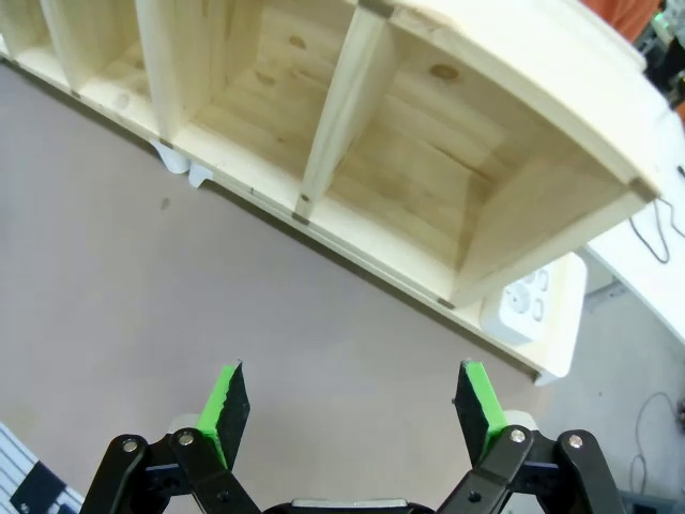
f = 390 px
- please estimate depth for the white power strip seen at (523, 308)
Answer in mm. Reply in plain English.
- 422 millimeters or so.
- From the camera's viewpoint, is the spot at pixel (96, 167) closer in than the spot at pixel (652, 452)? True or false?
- True
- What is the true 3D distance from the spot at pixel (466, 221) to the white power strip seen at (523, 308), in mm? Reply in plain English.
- I'd say 129 millimeters.
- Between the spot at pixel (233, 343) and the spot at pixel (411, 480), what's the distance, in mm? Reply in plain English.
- approx 264 millimeters
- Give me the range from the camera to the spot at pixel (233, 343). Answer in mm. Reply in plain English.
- I'd say 418 millimeters.
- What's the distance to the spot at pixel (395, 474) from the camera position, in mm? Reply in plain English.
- I'd estimate 407 millimeters.
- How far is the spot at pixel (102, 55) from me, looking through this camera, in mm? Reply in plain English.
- About 401 millimeters from the camera.
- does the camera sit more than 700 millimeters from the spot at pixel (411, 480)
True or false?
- False
